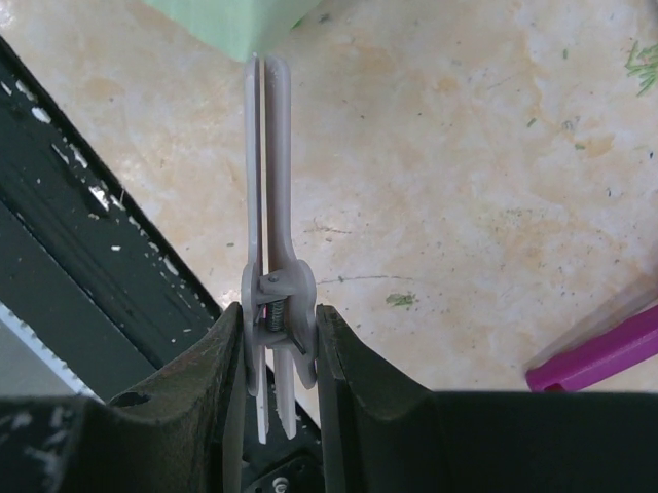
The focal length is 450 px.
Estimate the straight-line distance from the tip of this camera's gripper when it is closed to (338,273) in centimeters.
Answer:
17.3

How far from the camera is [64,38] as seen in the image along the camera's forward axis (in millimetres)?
254

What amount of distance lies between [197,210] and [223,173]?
0.031 metres

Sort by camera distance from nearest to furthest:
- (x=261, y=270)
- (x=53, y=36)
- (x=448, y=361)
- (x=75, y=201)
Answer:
(x=261, y=270) < (x=53, y=36) < (x=75, y=201) < (x=448, y=361)

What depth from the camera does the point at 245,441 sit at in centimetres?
35.7

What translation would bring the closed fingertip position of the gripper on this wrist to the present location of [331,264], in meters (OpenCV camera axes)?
(0.015, -0.009, 0.169)

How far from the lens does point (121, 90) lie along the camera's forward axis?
0.266 m

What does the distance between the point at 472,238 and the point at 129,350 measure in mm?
263

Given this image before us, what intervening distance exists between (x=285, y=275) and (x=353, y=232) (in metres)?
0.177

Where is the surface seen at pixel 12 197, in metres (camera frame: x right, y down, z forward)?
(-0.209, -0.032, 0.278)

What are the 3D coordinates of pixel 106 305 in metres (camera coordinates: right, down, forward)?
(-0.160, 0.043, 0.308)

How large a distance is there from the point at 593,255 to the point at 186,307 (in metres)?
0.297

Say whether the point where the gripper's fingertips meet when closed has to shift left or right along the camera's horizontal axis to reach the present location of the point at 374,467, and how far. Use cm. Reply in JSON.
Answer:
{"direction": "right", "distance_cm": 2.0}

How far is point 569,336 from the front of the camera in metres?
0.354

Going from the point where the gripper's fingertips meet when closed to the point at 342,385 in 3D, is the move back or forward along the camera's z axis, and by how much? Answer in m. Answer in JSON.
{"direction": "back", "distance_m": 0.067}

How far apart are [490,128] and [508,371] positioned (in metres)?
0.191

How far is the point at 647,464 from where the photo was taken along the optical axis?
1.29 inches

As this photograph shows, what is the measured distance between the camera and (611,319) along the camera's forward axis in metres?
0.352

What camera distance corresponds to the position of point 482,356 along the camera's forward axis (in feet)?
1.163

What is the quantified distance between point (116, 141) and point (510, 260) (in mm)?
282

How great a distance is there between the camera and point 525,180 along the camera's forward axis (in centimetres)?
30.9

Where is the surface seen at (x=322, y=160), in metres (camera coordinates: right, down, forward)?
(-0.005, -0.056, 0.292)

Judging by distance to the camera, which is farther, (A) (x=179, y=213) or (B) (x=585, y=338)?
(B) (x=585, y=338)

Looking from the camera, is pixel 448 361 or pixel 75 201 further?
pixel 448 361

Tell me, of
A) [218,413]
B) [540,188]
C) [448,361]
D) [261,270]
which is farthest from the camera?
[448,361]

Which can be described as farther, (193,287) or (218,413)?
(193,287)

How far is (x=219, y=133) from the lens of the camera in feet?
0.919
